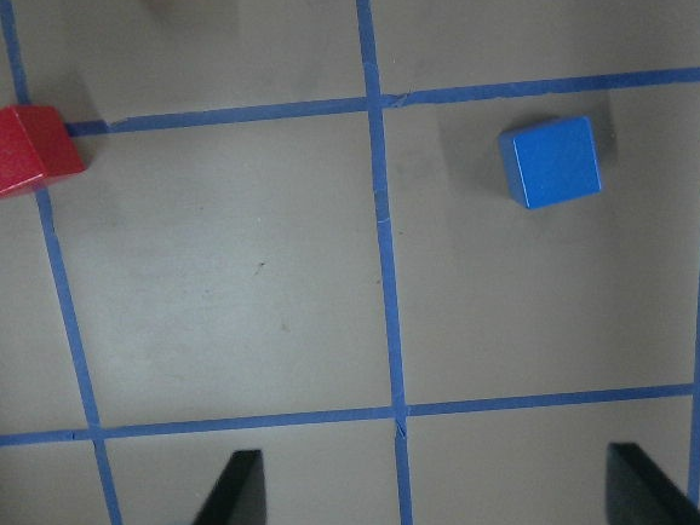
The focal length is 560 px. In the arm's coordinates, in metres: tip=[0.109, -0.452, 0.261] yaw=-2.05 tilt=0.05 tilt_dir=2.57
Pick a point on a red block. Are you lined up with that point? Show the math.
Red block: at (39, 154)
Going straight down, the gripper lands at: (408, 275)
Offset right in the picture ≈ -0.234 m
Offset up in the picture ≈ 0.095 m
Picture right, in the arm's axes = (cos(yaw), sin(yaw)) = (cos(-2.05), sin(-2.05)) = (-0.461, -0.887)
Picture up, in the arm's axes = (-sin(yaw), cos(yaw)) = (0.887, -0.461)
Move = offset right × picture right + offset up × picture up = -0.234 × (-0.461, -0.887) + 0.095 × (0.887, -0.461) = (0.192, 0.164) m
Target = tip + move = (0.109, -0.452) + (0.192, 0.164) = (0.301, -0.288) m
Length of the move = √(0.192² + 0.164²) = 0.253 m
Lined up (within 0.02 m)? 0.253 ≥ 0.02, so no
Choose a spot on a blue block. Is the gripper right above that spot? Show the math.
Blue block: at (550, 159)
Going straight down, the gripper lands at: (408, 275)
Offset right in the picture ≈ 0.090 m
Offset up in the picture ≈ 0.083 m
Picture right, in the arm's axes = (cos(yaw), sin(yaw)) = (cos(-2.05), sin(-2.05)) = (-0.461, -0.887)
Picture up, in the arm's axes = (-sin(yaw), cos(yaw)) = (0.887, -0.461)
Move = offset right × picture right + offset up × picture up = 0.090 × (-0.461, -0.887) + 0.083 × (0.887, -0.461) = (0.032, -0.118) m
Target = tip + move = (0.109, -0.452) + (0.032, -0.118) = (0.141, -0.570) m
Length of the move = √(0.032² + (-0.118)²) = 0.122 m
Lined up (within 0.02 m)? 0.122 ≥ 0.02, so no
